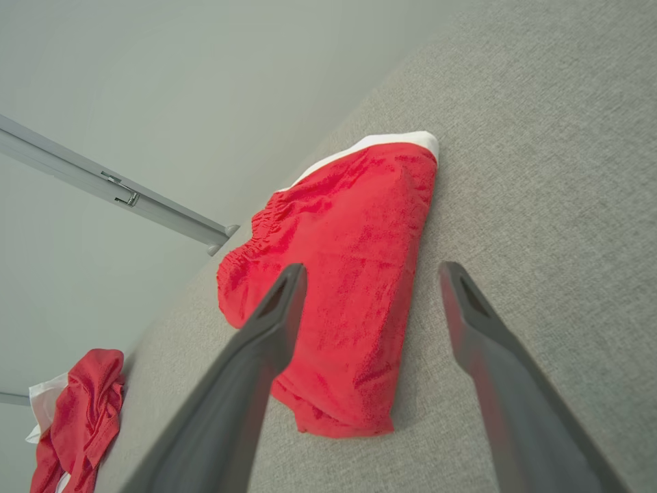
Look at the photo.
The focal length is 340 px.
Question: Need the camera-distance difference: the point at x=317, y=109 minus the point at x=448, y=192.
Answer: 0.433 m.

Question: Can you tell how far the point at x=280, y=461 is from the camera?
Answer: Depth: 0.203 m.

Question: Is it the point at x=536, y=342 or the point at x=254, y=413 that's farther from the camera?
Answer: Looks like the point at x=536, y=342.

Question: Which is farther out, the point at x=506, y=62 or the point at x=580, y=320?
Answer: That's the point at x=506, y=62.

